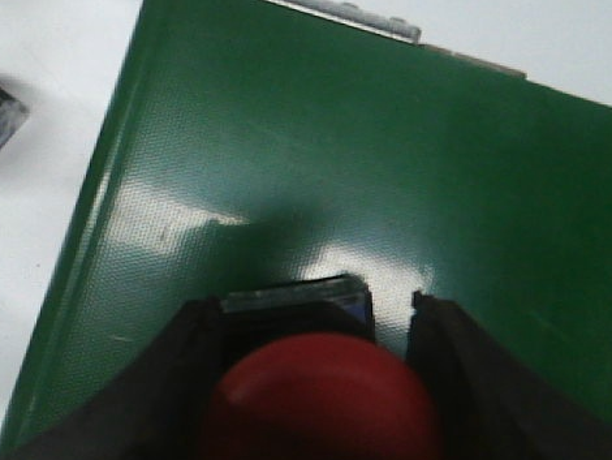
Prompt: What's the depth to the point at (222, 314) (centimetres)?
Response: 13.1

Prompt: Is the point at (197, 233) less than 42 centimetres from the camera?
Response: Yes.

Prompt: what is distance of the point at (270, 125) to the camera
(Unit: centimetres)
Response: 17.6

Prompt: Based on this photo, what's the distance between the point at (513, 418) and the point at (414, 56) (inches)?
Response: 4.8

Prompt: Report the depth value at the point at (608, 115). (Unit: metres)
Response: 0.181

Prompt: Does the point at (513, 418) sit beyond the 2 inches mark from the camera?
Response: Yes.

